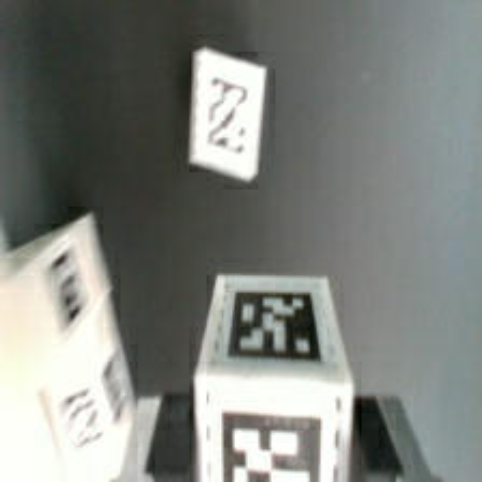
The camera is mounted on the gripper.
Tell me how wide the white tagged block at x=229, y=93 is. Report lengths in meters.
0.034 meters.
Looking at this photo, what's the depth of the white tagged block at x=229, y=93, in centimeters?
16.7 centimeters.
